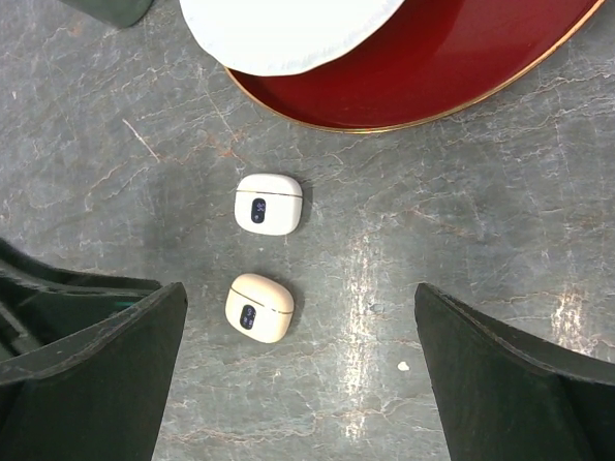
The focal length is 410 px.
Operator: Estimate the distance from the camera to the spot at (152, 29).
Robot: It's about 38.4 cm away.
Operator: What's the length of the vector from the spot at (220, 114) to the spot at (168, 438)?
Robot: I'd say 29.1 cm.
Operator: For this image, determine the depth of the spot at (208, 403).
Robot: Around 33.9 cm.
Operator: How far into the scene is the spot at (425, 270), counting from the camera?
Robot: Somewhere near 26.5 cm.
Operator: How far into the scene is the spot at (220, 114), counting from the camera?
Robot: 34.4 cm, roughly.
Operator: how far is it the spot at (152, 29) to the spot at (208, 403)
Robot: That's roughly 34.8 cm.
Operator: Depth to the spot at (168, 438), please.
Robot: It's 35.7 cm away.
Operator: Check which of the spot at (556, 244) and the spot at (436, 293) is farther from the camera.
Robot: The spot at (556, 244) is further.
